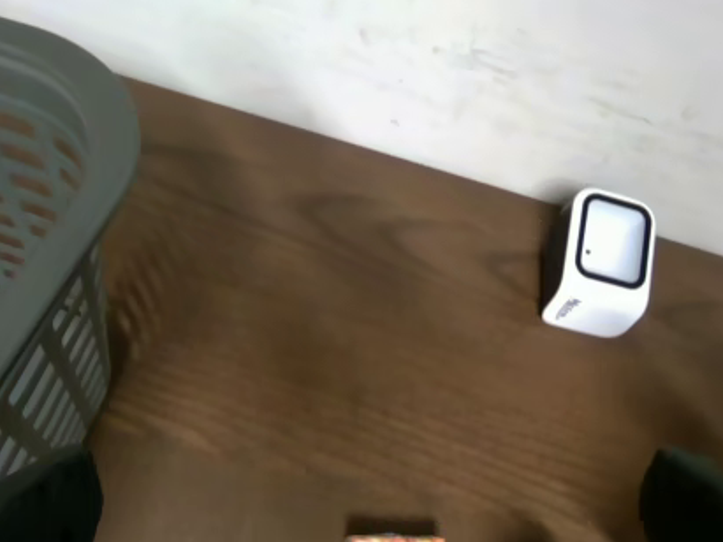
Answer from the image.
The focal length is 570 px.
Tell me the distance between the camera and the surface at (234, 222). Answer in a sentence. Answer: Along the camera's viewing axis, the surface at (234, 222) is 553 mm out.
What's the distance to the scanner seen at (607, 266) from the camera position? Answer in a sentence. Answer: The distance between the camera and the scanner seen at (607, 266) comes out to 532 mm.
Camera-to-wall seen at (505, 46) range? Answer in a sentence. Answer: From where the picture was taken, the wall seen at (505, 46) is about 504 mm away.
